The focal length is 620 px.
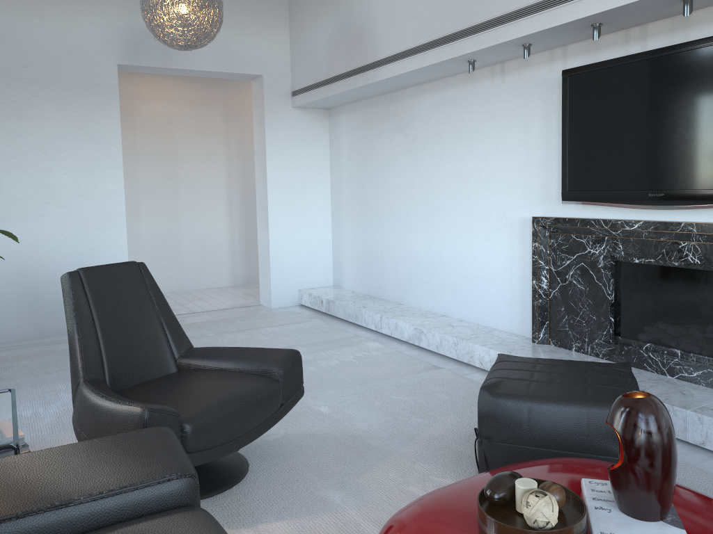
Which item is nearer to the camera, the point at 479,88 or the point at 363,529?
the point at 363,529

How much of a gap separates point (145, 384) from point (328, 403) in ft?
3.39

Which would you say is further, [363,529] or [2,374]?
[2,374]

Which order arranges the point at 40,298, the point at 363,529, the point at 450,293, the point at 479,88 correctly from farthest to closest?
1. the point at 40,298
2. the point at 450,293
3. the point at 479,88
4. the point at 363,529

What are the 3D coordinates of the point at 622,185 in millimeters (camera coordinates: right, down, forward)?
(1331, -285, 3084)

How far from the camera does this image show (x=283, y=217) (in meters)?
5.85

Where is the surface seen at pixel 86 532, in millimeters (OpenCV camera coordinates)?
(-630, 680, 1441)

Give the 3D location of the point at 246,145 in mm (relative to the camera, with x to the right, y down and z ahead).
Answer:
(-1301, -1141, 7274)

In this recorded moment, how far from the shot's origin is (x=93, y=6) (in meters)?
4.92

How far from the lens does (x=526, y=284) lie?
386 cm

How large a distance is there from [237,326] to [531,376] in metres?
3.18

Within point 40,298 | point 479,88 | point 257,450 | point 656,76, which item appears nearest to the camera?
point 257,450

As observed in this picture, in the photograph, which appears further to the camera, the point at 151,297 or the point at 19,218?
the point at 19,218

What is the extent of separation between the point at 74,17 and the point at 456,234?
343 centimetres

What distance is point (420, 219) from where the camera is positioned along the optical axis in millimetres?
4803

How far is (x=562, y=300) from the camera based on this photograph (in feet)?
11.7

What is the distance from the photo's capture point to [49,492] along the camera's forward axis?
1.46m

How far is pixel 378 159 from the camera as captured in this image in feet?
17.3

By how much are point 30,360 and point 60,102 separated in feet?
6.63

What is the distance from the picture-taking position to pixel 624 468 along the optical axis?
55.2 inches

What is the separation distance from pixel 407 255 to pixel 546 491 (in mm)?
3605

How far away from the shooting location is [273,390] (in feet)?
7.85

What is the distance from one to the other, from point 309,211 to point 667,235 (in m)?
3.60
